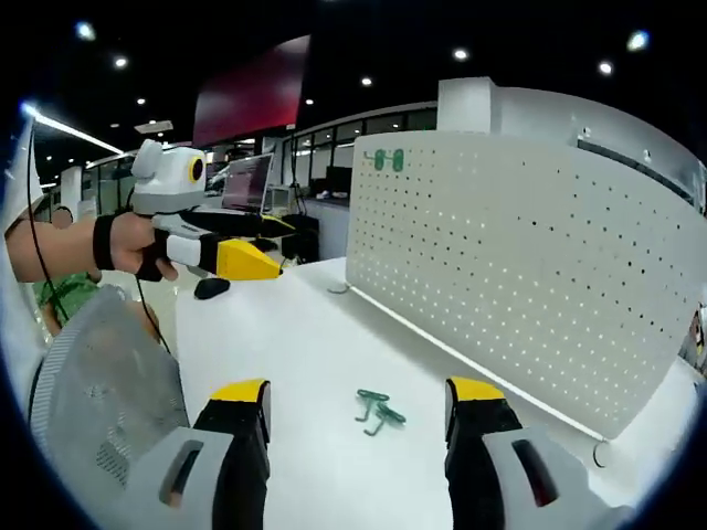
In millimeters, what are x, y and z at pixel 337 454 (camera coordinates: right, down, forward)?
(-22, 204, 204)

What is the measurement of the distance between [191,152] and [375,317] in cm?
42.9

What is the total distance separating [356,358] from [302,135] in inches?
242.90

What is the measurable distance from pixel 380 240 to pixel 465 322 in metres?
0.236

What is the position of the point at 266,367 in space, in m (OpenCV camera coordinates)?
(-0.139, 0.145, 0.321)

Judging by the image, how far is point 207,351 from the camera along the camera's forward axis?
323mm

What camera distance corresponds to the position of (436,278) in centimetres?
38.5

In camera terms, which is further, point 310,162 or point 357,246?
point 310,162

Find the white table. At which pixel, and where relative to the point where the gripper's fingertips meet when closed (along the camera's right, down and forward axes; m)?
[298,364], offset (-0.102, 0.088, 0.208)

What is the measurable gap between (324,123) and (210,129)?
4.888 m

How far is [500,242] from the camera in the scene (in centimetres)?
28.2

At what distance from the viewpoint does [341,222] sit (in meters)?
2.449

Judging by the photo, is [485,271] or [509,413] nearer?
[509,413]

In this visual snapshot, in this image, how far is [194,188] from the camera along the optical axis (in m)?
0.183

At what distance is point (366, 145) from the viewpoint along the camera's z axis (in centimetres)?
44.6

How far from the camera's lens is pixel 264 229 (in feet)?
0.855

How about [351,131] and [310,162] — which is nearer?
[351,131]

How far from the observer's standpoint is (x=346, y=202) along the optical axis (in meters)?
2.689

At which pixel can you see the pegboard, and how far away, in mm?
(519, 265), 264 mm
